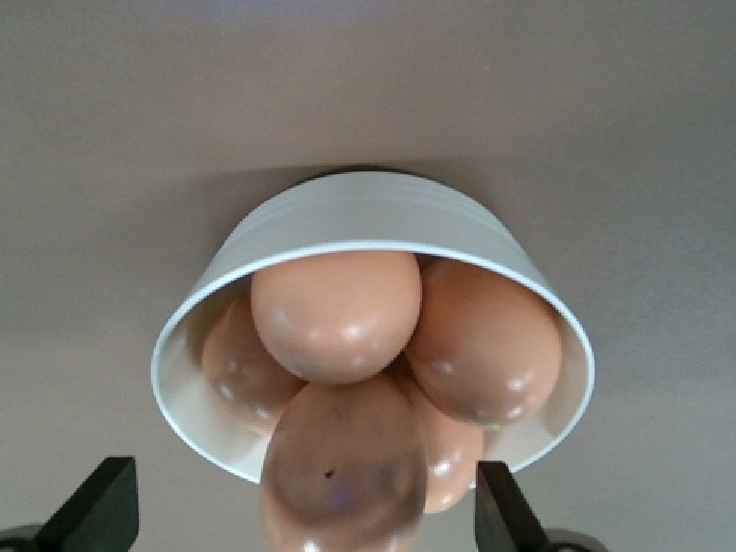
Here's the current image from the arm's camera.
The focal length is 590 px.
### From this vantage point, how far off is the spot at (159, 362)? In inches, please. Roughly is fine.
6 inches

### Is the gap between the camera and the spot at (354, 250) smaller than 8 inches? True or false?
true

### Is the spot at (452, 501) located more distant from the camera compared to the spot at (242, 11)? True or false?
true

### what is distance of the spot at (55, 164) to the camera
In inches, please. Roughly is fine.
6 inches

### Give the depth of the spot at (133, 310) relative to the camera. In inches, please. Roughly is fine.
8 inches

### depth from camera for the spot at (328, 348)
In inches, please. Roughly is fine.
5 inches

